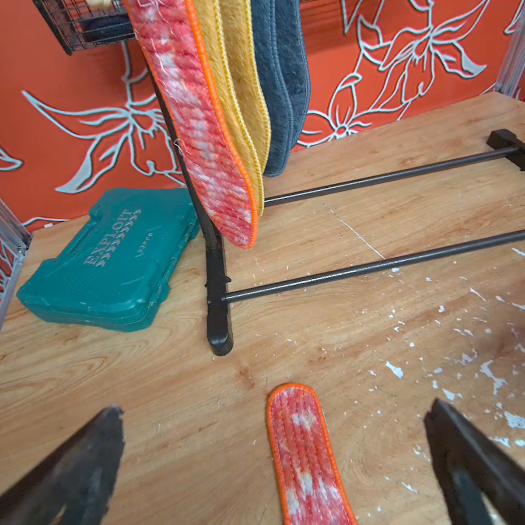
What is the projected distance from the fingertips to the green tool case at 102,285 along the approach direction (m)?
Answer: 0.262
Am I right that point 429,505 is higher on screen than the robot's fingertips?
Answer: no
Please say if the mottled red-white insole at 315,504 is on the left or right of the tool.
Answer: right
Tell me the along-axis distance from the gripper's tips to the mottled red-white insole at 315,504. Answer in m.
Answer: 0.071
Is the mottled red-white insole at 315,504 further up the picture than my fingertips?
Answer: no
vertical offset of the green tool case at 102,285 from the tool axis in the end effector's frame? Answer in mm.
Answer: down by 119
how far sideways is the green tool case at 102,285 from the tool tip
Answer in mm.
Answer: left by 210
